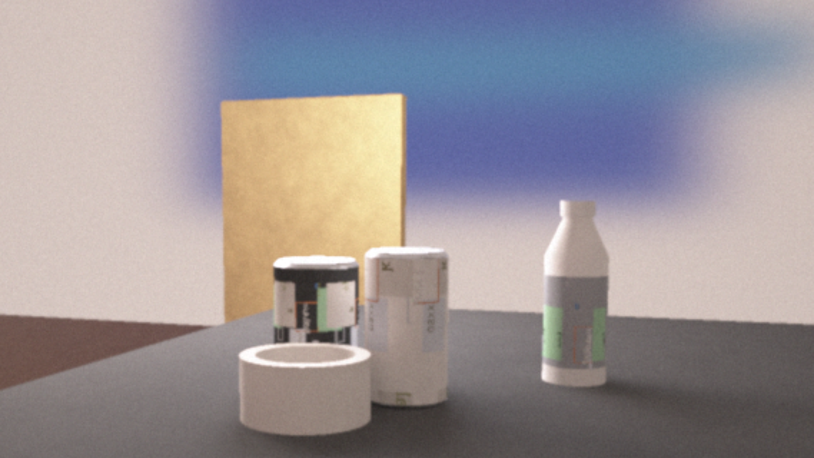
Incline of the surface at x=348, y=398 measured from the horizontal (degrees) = 90
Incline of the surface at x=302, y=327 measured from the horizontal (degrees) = 90
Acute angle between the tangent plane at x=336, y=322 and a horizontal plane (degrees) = 90
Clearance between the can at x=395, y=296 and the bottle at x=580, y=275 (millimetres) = 118
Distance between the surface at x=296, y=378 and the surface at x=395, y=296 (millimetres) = 110
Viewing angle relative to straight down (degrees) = 88
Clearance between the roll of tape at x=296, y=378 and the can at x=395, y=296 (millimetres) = 12
